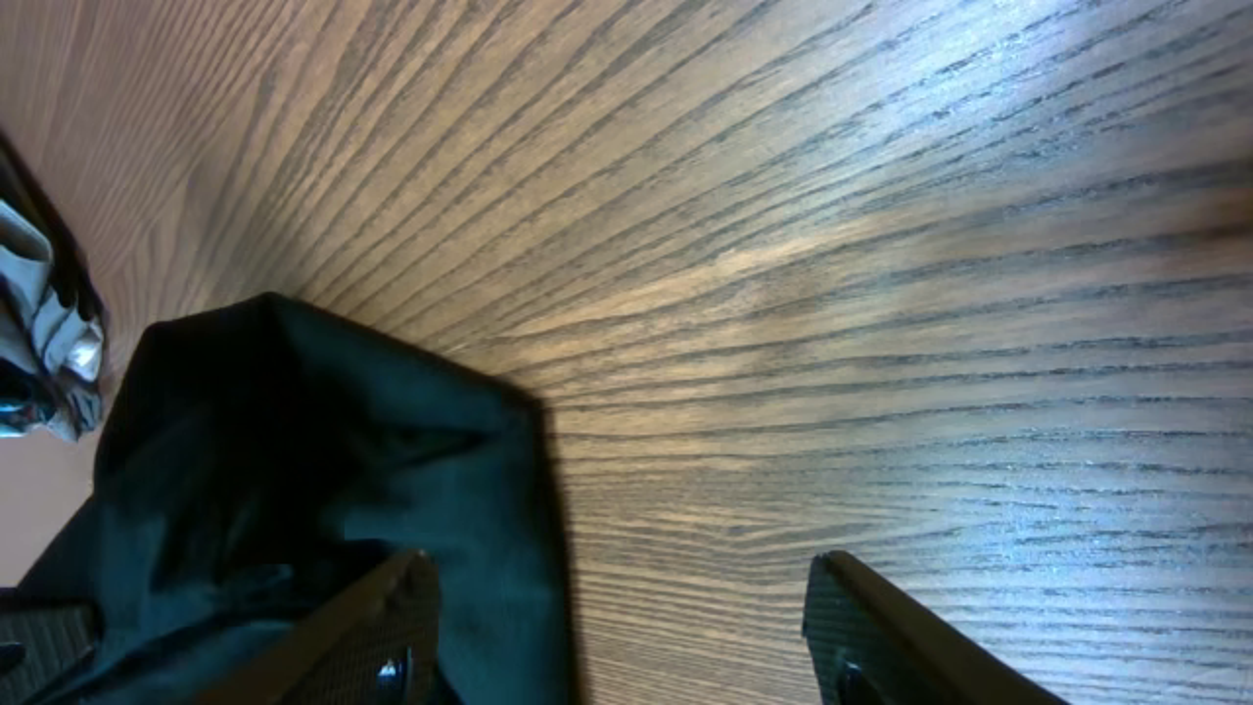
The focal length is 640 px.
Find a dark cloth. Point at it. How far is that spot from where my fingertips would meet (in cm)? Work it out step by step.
Where the fingertips would meet: at (619, 583), depth: about 9.5 cm
Dark cloth: at (310, 451), depth: about 24.3 cm
Forward = object depth - fingertip depth = 24.3 - 9.5 = 14.8 cm
Right of the fingertips: about -11.9 cm
Down from the fingertips: about 0.4 cm
Straight-line distance = sqrt(forward^2 + right^2 + down^2) = sqrt(14.8^2 + (-11.9)^2 + 0.4^2) = 19.0 cm
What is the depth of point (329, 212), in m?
0.24
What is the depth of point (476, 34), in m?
0.17
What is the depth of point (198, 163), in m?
0.29
